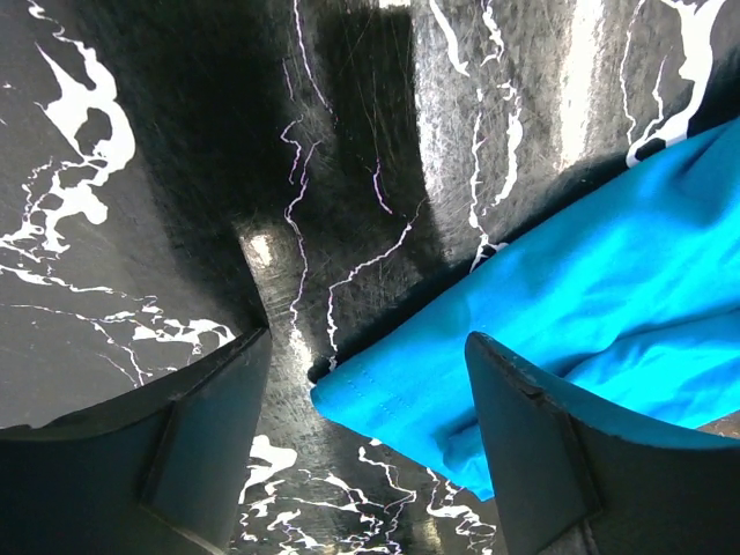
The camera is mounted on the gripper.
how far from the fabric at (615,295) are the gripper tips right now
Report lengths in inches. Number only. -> 3.3
